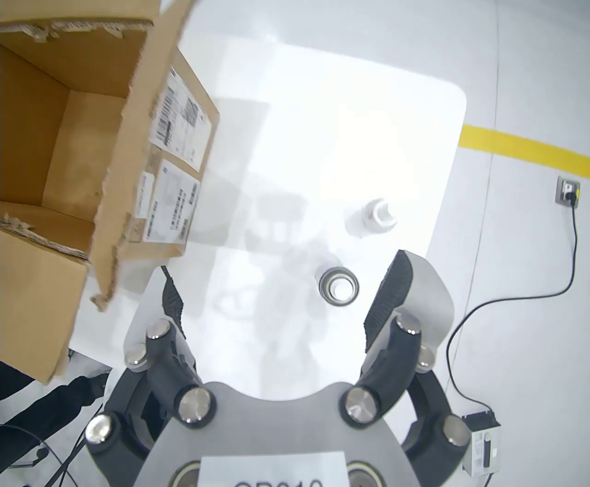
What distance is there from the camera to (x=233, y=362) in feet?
1.183

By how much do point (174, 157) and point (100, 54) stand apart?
0.152m

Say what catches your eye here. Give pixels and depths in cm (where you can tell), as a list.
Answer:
- small metal can (339, 286)
- small white bottle (376, 217): 22.0 cm

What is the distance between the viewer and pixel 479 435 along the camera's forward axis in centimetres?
81.3

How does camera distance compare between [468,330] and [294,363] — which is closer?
[294,363]

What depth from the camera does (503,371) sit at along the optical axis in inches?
33.72

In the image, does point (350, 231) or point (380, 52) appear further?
point (380, 52)

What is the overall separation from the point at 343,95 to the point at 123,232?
346 mm

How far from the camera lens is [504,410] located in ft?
2.796

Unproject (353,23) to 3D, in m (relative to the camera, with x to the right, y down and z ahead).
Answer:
(0.310, -0.998, 0.918)

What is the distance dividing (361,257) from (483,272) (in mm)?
887

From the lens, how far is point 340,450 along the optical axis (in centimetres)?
5.1

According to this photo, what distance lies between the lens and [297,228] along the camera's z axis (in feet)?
1.129

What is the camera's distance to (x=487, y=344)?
865 millimetres

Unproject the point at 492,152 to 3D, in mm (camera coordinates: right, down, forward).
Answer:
(878, -394, 868)

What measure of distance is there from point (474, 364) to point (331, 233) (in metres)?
1.018

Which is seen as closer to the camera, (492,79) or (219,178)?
(219,178)

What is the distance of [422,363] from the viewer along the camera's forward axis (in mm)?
71
